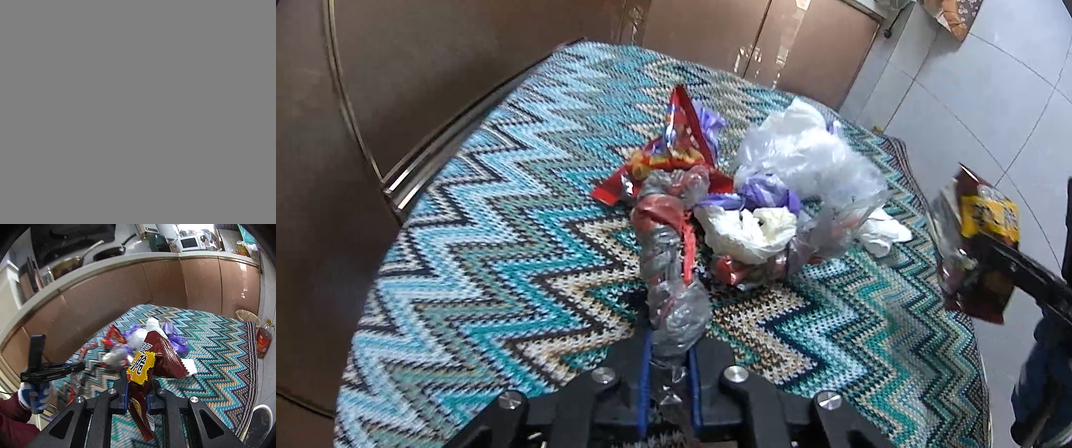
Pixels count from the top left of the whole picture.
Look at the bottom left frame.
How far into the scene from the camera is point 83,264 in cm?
57.8

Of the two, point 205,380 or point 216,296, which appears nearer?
point 205,380

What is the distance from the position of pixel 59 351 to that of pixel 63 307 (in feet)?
0.78

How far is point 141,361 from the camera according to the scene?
0.306 ft

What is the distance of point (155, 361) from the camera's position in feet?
0.29

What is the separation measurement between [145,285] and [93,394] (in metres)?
0.73

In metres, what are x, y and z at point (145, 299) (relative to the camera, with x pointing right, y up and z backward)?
(0.062, 0.322, -0.732)

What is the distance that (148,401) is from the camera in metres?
0.07

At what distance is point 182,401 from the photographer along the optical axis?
2.56 inches

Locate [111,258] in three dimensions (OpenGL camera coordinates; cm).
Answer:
(-14.3, 49.4, -45.6)

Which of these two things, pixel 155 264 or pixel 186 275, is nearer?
pixel 155 264

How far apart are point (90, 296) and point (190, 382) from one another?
0.57 m

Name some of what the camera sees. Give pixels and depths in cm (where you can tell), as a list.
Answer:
- yellow label (148, 362): 8.8 cm
- white tissue (190, 367): 18.8 cm
- lined wastebasket (248, 317)
- oil bottle (263, 341)

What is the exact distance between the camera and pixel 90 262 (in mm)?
787

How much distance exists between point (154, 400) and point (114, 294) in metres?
0.62

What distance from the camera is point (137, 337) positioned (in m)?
0.24

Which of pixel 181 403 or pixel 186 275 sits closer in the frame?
pixel 181 403

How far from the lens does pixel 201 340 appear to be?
0.25 m
